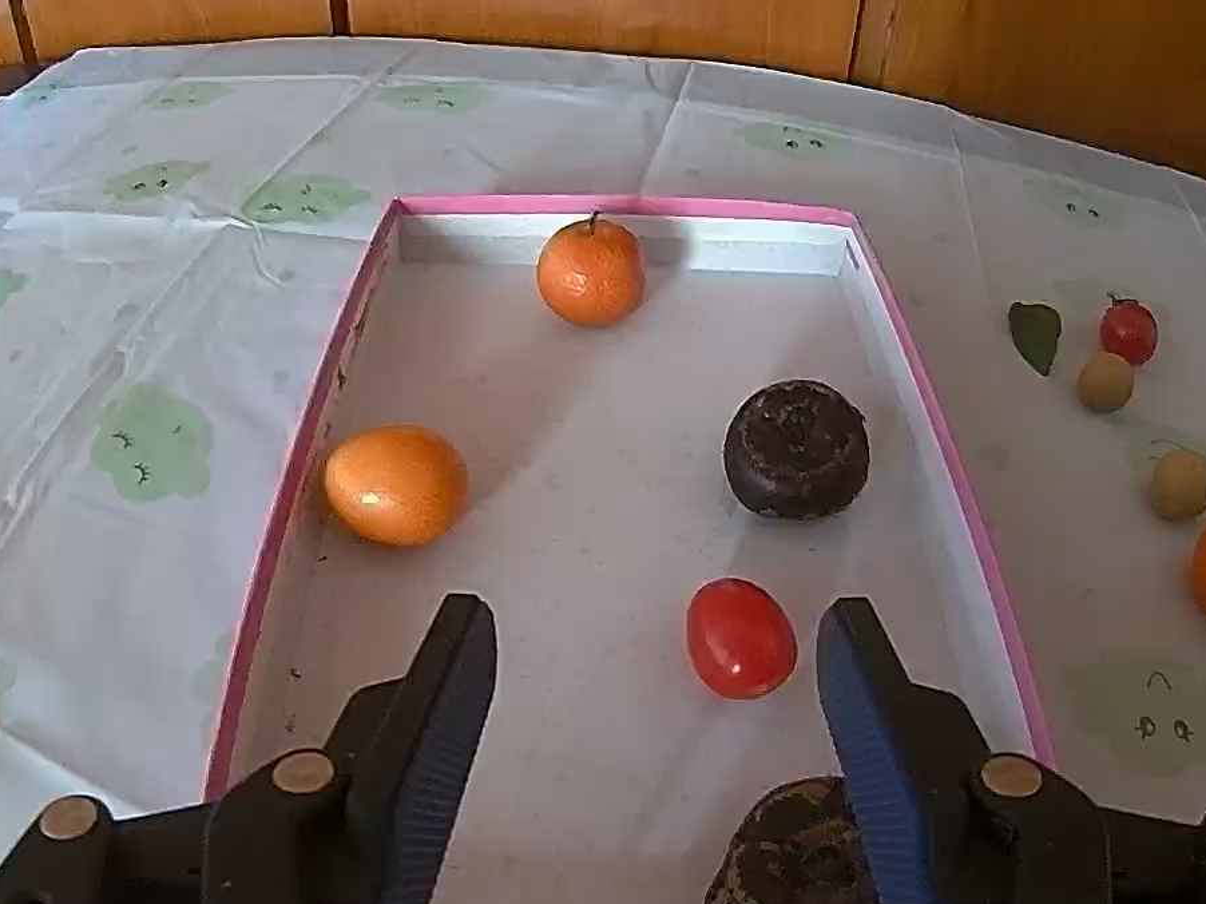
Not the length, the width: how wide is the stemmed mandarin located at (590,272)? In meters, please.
0.039

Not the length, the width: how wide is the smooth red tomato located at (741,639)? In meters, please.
0.027

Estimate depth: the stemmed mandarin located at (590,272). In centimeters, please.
28.2

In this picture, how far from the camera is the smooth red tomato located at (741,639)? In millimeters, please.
192

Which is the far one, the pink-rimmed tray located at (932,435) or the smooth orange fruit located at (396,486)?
pink-rimmed tray

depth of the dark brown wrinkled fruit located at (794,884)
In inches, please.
5.7

